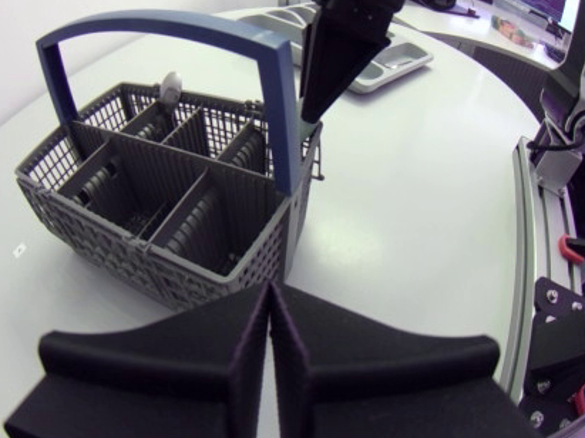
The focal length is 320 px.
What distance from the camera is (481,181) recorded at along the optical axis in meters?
0.387

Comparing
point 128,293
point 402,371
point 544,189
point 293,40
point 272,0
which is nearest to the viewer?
point 402,371

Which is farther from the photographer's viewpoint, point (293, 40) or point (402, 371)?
point (293, 40)

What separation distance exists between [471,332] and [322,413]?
288mm

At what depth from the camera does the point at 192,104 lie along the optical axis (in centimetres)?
26.9

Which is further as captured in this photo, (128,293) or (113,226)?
(128,293)

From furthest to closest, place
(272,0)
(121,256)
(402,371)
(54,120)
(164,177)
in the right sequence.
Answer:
(272,0) → (54,120) → (164,177) → (121,256) → (402,371)

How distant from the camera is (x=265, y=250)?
18.7 cm

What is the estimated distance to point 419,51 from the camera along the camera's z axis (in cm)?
60.1

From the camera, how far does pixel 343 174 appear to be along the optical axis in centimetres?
37.7

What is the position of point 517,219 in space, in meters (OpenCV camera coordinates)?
(0.291, 0.005, 0.344)

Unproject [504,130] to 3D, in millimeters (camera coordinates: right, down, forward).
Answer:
(389, -155, 480)

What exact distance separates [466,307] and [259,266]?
0.214 metres

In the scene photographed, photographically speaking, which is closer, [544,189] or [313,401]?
[313,401]

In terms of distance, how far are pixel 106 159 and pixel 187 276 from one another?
0.136m

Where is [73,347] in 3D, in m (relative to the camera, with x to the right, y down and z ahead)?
(-0.031, 0.019, 0.035)

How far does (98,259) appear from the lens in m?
0.227

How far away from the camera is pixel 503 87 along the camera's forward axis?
0.603 meters

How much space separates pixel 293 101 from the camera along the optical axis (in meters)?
0.152

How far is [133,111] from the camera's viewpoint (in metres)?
0.294

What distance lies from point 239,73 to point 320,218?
0.350 meters

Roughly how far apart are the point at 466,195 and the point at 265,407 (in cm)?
33.1

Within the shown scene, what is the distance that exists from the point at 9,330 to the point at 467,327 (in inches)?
17.71
